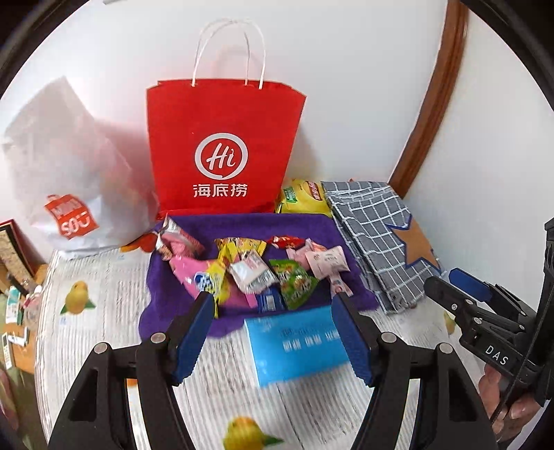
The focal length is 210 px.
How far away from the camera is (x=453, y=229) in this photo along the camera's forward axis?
0.463 metres

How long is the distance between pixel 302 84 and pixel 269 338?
45.8cm

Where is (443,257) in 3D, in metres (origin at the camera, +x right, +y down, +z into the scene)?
(0.530, 0.051, 0.503)

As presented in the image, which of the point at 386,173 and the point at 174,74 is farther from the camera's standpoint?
the point at 386,173

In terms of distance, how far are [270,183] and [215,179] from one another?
9.6 centimetres

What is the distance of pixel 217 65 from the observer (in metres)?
0.278

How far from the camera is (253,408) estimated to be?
0.702 ft

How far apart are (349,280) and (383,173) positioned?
0.449m

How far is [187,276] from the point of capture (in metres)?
0.258

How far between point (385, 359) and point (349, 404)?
0.872 feet

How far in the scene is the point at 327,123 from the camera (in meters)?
0.435

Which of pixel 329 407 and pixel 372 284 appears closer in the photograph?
pixel 329 407

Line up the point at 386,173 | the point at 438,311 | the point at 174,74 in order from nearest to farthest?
the point at 174,74
the point at 438,311
the point at 386,173

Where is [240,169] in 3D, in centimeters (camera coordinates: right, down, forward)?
(-5.4, -11.6, 33.4)

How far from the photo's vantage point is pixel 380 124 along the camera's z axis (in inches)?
18.37

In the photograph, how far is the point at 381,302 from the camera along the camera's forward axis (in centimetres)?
35.8

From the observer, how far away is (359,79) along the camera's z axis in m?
0.357

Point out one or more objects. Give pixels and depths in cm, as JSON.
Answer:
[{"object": "snack packets", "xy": [262, 271], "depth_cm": 31.4}, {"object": "red paper bag", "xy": [222, 149], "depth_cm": 29.7}]
